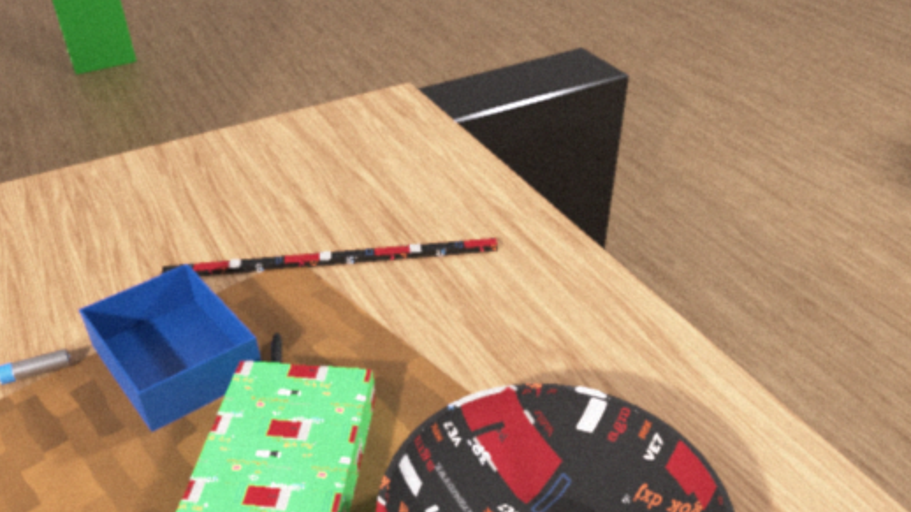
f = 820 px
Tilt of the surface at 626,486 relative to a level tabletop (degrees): 39
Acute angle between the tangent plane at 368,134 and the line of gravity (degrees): 90
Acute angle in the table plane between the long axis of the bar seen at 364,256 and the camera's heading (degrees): 83
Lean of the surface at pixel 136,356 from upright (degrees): 90
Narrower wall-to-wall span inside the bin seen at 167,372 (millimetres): 85
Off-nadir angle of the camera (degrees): 54
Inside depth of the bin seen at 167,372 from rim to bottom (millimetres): 36
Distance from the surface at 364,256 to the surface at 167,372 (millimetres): 193
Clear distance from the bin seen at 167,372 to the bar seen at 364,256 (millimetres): 33
